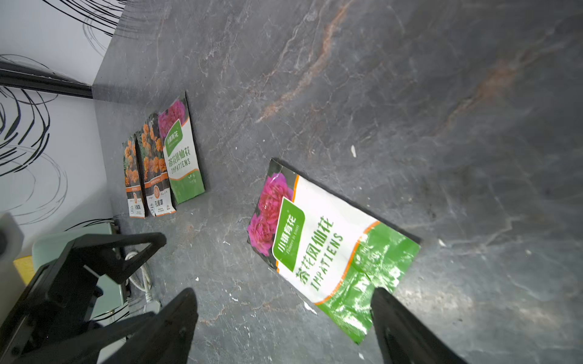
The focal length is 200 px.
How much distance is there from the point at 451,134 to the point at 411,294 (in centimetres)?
10.7

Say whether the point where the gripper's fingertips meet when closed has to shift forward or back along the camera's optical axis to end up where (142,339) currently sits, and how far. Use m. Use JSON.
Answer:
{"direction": "back", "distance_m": 0.031}

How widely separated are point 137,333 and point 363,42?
0.197 meters

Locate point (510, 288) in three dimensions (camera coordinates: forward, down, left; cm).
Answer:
(11.7, 5.8, -12.9)

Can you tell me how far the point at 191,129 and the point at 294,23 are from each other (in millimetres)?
199

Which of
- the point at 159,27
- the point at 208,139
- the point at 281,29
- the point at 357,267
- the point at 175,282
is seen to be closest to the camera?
the point at 357,267

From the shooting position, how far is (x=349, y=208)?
168 millimetres

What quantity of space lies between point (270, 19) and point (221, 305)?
1.142 feet

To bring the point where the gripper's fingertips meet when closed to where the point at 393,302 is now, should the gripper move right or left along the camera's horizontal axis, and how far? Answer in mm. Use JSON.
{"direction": "right", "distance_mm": 43}

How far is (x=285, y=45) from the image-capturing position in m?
0.192

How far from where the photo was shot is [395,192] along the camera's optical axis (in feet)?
0.487

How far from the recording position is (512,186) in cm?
11.2

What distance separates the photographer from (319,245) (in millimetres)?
186

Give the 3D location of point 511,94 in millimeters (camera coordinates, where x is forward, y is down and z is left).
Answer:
(109, -44, -121)

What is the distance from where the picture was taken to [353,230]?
0.168m

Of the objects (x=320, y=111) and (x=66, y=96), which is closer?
(x=320, y=111)

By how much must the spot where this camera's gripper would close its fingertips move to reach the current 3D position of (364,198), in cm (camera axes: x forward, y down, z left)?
(6.7, -3.8, -6.3)

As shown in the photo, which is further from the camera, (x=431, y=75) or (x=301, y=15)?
(x=301, y=15)

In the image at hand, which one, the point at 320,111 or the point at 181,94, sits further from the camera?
the point at 181,94

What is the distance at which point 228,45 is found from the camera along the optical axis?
24.0cm

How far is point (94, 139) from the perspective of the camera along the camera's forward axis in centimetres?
67.7

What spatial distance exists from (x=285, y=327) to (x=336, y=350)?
61mm

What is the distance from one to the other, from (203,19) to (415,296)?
35.8 centimetres

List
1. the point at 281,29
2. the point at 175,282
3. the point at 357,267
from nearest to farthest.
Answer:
the point at 357,267 → the point at 281,29 → the point at 175,282

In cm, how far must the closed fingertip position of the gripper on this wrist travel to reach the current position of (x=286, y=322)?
16.4

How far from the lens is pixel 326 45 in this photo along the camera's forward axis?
0.553ft

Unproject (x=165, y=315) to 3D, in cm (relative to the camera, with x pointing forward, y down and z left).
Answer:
(7.4, 4.6, 4.4)
